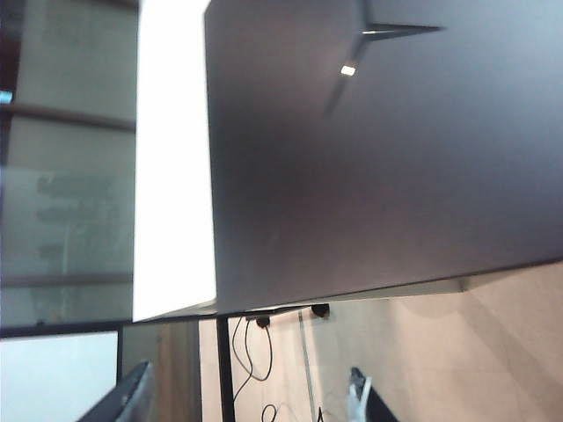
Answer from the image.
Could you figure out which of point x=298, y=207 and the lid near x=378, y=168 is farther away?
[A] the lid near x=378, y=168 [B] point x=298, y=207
B
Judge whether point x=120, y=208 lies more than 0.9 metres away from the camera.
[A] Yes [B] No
A
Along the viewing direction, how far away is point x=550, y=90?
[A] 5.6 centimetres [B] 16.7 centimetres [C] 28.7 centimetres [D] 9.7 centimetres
D
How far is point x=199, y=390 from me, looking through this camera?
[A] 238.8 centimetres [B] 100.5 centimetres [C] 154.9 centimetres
A
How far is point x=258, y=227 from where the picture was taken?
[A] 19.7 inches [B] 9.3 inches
B
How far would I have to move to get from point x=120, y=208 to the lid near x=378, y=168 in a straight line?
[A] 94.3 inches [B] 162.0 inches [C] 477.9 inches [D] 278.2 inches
A
